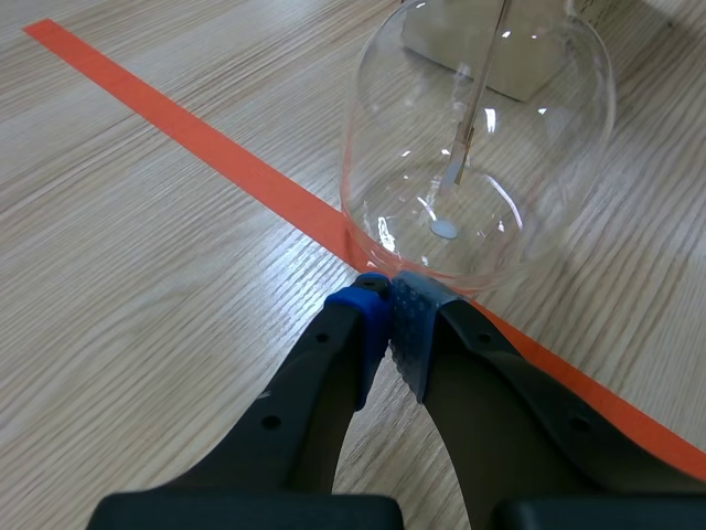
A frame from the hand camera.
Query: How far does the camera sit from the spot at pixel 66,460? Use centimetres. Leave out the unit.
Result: 14.5
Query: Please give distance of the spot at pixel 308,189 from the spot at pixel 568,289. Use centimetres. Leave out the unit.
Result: 12.7
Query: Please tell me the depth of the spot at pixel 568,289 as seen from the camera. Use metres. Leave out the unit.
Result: 0.186
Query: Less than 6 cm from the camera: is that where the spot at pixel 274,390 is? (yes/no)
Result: no
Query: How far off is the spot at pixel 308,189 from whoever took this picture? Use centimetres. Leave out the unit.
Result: 21.3
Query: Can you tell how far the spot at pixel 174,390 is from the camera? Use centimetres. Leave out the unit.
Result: 15.9
